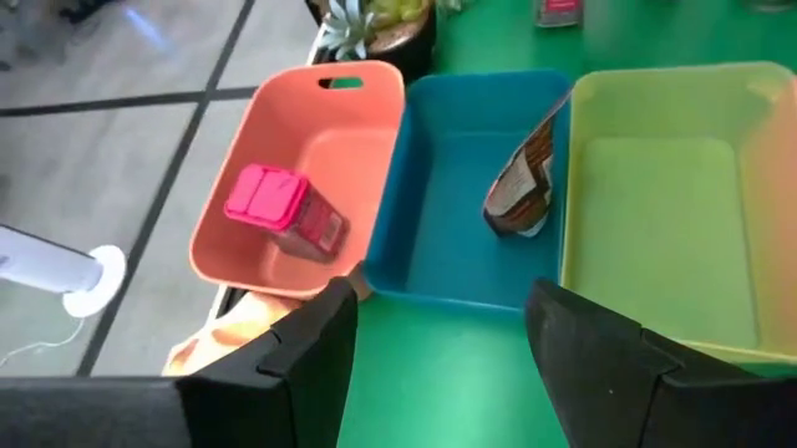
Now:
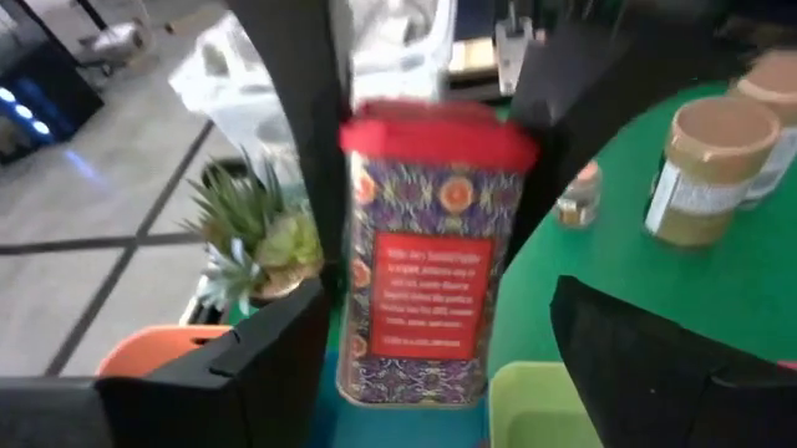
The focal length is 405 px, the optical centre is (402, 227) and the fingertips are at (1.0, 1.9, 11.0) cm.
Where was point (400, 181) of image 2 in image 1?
out of view
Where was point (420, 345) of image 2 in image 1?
out of view
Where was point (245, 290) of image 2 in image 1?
[361, 41]
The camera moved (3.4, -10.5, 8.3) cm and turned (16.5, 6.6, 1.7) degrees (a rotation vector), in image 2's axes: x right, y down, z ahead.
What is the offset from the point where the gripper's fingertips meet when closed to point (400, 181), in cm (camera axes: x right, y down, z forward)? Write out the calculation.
Same point in image 1: out of view, so can't triangulate
Depth by eye ~ 9.3 cm
Right of the camera = (x - centre x) * depth / focal length = (400 - 402) * 9.3 / 405 = 0.0 cm
Down from the camera = (y - centre y) * depth / focal length = (181 - 227) * 9.3 / 405 = -1.1 cm
From the fingertips = (right, down, depth) - fingertips = (0.0, -1.1, 9.3) - (1.0, 1.9, 11.0) = (-1.0, -3.0, -1.7) cm
Is that point where the fingertips would close? no
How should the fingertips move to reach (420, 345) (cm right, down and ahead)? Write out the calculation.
Same point in image 1: out of view, so can't triangulate
Depth by eye ~ 11.0 cm
Right of the camera = (x - centre x) * depth / focal length = (420 - 402) * 11.0 / 405 = 0.5 cm
Down from the camera = (y - centre y) * depth / focal length = (345 - 227) * 11.0 / 405 = 3.2 cm
From the fingertips = (right, down, depth) - fingertips = (0.5, 3.2, 11.0) - (1.0, 1.9, 11.0) = (-0.5, 1.3, 0.0) cm
Is that point where the fingertips would close? maybe
